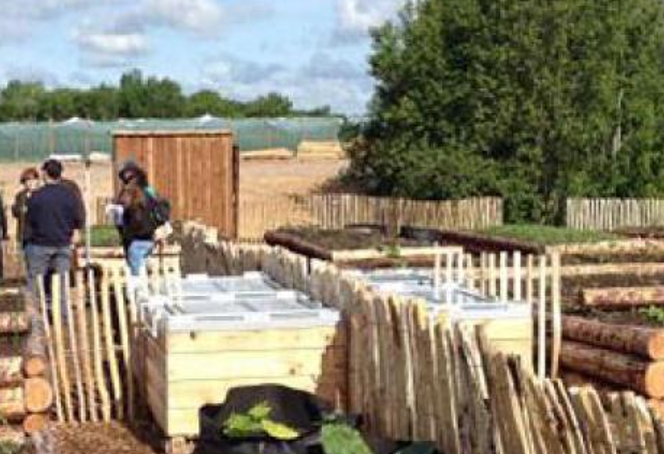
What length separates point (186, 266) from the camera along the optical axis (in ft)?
51.7

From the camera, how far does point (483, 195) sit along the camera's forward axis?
1199 inches

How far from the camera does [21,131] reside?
58790 millimetres

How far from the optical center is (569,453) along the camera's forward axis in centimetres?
487

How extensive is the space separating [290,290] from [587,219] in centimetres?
1907

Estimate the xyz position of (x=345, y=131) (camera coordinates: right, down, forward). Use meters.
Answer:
(0.45, -3.23, 37.90)

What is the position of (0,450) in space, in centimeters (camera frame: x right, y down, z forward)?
(-165, 111, 550)

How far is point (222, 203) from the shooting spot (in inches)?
979

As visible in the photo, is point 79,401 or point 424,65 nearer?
point 79,401

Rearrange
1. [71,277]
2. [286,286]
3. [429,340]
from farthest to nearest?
[71,277]
[286,286]
[429,340]

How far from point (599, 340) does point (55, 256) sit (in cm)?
550

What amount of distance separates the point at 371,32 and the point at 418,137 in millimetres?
4726

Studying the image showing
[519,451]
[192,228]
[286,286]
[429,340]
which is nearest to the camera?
[519,451]

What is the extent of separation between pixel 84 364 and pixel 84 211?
3940 millimetres

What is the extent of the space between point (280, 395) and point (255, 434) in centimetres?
57

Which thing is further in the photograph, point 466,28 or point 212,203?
point 466,28

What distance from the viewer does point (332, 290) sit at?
28.0 ft

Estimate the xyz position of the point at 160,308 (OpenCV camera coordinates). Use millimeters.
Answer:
(-1313, 621, 8515)

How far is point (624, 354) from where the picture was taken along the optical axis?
8.15 meters

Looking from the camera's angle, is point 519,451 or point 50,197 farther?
point 50,197

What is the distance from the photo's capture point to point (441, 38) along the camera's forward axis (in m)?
33.1

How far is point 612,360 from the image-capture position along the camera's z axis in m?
8.10

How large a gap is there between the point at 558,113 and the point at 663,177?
3573 millimetres
